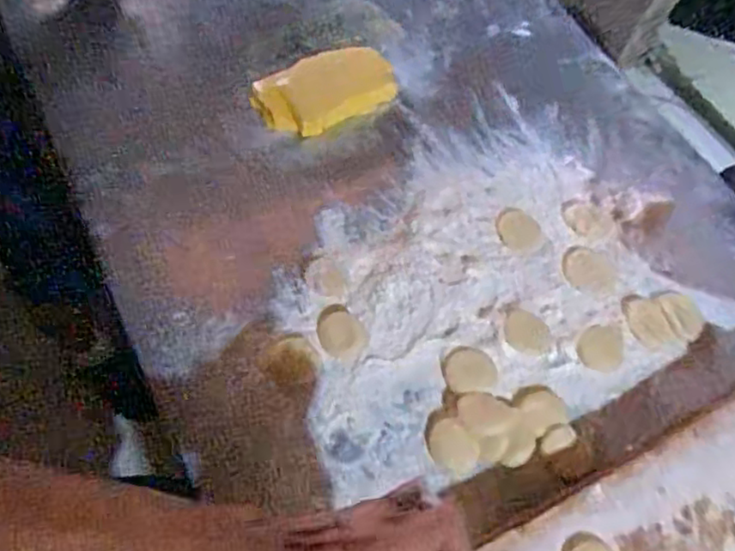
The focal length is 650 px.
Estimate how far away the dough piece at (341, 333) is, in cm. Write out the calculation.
Endpoints: (341, 307), (341, 359)
Real span ~ 4.7 cm
Span in the image = 359 - 307 = 52 px
Distance from the camera = focal length * real span / span in the image = 650 * 4.7 / 52 = 58.8 cm
